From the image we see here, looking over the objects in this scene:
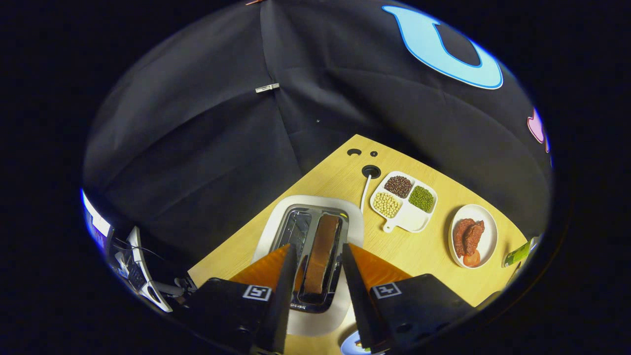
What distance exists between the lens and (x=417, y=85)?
0.979 ft

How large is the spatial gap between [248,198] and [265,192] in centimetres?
11.0

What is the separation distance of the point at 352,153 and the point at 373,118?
0.172 m

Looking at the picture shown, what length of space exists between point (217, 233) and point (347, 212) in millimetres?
898

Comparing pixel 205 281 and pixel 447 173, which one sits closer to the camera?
pixel 205 281

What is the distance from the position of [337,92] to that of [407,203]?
1.665 ft

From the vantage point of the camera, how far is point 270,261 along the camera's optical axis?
0.107m

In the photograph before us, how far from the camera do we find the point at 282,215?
20.5cm

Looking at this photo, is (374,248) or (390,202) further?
(390,202)

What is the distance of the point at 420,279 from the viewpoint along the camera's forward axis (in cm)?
6.2

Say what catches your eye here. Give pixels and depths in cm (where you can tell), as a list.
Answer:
- round white plate (489, 236)
- wooden table (419, 251): 27.9 cm
- white cable (366, 190)
- toaster (276, 231): 18.9 cm

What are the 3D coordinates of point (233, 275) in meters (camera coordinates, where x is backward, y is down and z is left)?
(-0.284, 0.249, 0.206)

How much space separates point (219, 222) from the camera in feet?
2.462

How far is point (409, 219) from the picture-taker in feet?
1.060

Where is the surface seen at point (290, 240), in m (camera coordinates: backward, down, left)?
(-0.181, 0.079, 0.036)

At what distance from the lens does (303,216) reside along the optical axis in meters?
0.202

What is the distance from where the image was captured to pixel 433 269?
0.786ft

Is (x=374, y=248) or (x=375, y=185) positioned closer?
(x=374, y=248)
